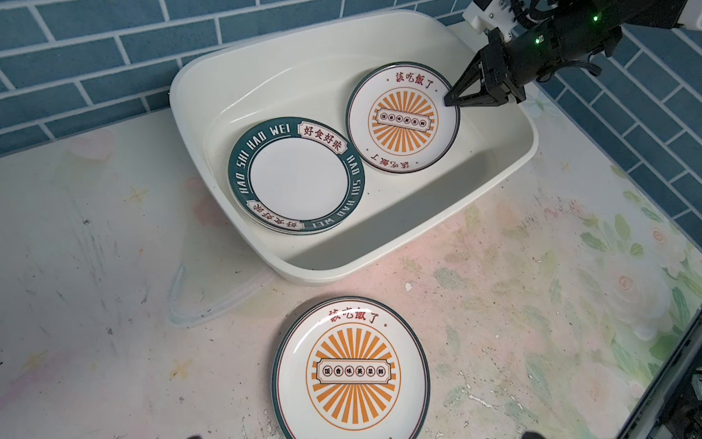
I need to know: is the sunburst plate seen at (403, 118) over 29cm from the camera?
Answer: yes
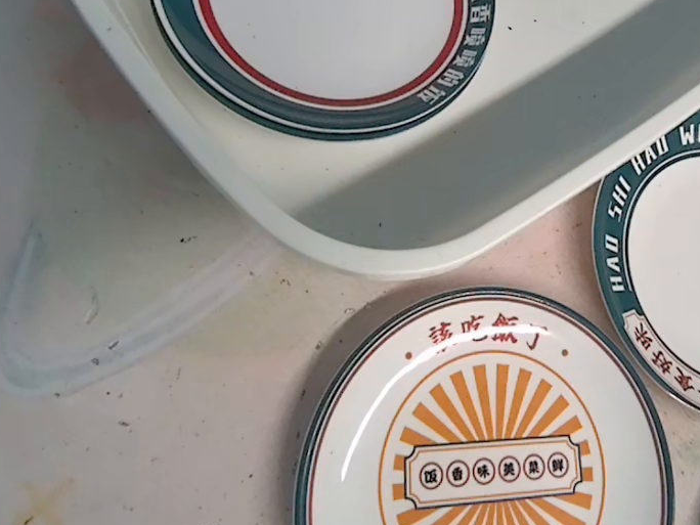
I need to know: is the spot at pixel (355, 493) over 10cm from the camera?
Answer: yes
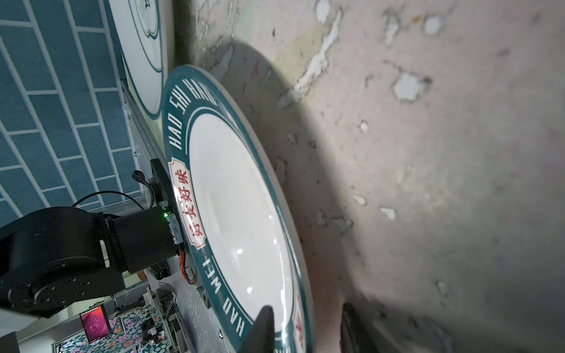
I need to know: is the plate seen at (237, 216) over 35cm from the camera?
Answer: no
